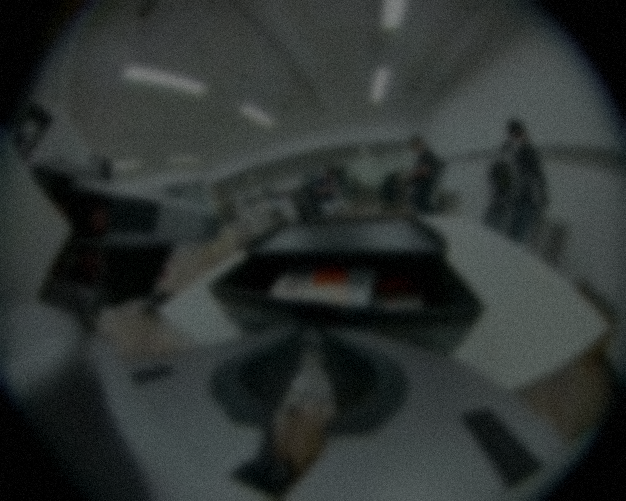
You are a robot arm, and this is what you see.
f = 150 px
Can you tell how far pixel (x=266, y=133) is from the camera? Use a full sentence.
The estimated depth of pixel (x=266, y=133) from the camera is 3.62 metres.
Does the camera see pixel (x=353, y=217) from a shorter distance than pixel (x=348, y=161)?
Yes.
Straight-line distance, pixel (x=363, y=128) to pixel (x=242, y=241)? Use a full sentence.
Between pixel (x=363, y=128) and pixel (x=242, y=241), the distance is 4.39 metres.
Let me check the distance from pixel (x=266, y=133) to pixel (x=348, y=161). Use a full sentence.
The vector from pixel (x=266, y=133) to pixel (x=348, y=161) has a length of 2.76 metres.
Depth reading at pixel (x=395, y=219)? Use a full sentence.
Pixel (x=395, y=219) is at a depth of 0.23 metres.
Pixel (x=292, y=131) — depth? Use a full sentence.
Pixel (x=292, y=131) is at a depth of 3.58 metres.
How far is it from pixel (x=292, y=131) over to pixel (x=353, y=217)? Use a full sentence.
distance from pixel (x=292, y=131) to pixel (x=353, y=217) is roughly 4.89 metres
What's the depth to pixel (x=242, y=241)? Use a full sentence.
The range from the camera to pixel (x=242, y=241) is 3.01 metres.
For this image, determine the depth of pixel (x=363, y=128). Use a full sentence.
As far as I can tell, pixel (x=363, y=128) is 3.27 metres from the camera.
